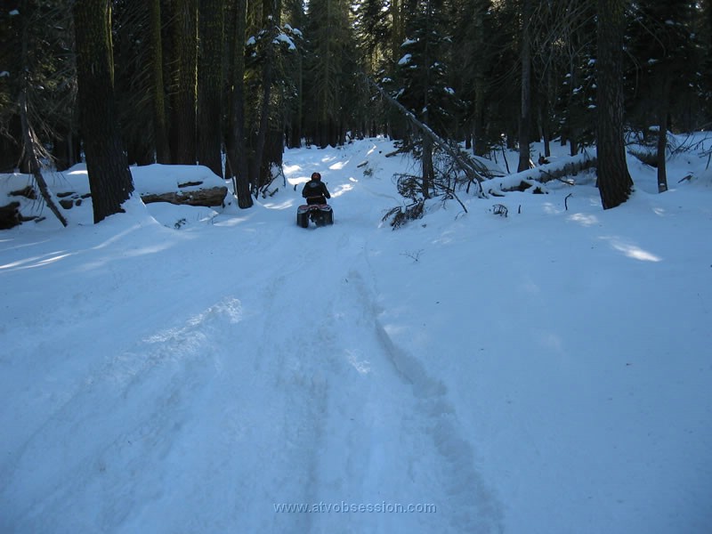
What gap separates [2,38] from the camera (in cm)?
1307

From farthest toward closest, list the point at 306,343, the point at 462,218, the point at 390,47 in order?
the point at 390,47
the point at 462,218
the point at 306,343

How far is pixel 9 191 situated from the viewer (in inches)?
443

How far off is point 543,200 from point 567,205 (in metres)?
0.60

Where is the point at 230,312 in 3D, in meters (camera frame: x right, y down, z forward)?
(-1.63, 0.60, 5.25)

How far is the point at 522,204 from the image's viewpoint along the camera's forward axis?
920 cm

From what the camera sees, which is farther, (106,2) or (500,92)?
(500,92)

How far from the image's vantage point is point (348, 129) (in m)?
65.6

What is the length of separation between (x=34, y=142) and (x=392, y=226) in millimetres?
9054

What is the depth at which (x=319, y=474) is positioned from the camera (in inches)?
107

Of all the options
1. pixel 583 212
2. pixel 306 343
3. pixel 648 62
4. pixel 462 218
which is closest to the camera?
pixel 306 343

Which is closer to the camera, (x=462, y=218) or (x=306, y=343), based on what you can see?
(x=306, y=343)

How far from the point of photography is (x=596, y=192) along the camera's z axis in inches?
431

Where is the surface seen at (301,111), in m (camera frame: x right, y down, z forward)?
(-6.19, -17.57, 45.50)

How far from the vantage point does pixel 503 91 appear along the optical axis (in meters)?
19.3

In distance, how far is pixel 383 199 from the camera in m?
18.4

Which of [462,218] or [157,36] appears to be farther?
[157,36]

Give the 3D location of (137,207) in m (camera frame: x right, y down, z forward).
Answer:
(-5.06, -1.37, 9.32)

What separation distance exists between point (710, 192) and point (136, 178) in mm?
13730

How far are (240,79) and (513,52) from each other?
1284 centimetres

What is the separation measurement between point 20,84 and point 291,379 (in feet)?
33.9

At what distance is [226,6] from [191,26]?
3.05 meters

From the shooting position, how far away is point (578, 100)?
1714cm
